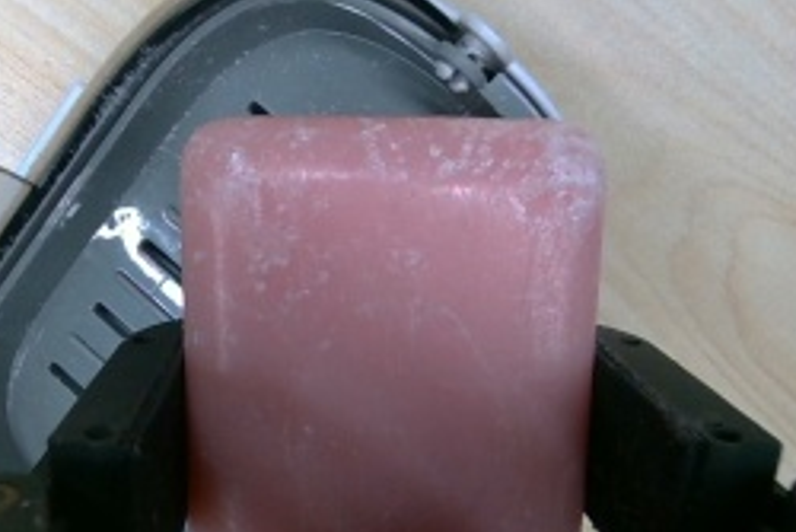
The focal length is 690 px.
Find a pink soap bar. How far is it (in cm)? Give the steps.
Pixel: (390, 256)
Opposite edges: (189, 406), (587, 406)
Apparent span = 587 - 189 = 398 px
Real span ≈ 4.9 cm
Distance = focal length * real span / apparent span = 690 * 4.9 / 398 = 8.5 cm
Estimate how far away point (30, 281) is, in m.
0.129
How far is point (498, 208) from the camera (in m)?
0.077
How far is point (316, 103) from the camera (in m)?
0.122
